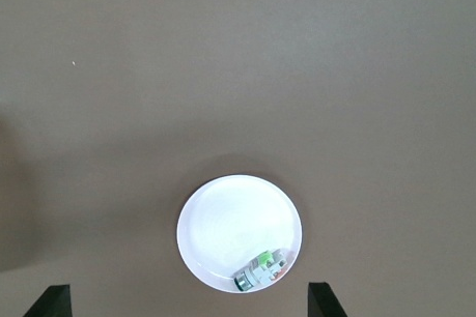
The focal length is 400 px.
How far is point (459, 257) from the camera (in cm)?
60.7
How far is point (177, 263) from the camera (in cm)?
62.1
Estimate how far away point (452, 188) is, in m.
0.59
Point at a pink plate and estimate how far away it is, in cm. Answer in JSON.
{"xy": [219, 231], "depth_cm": 60.5}
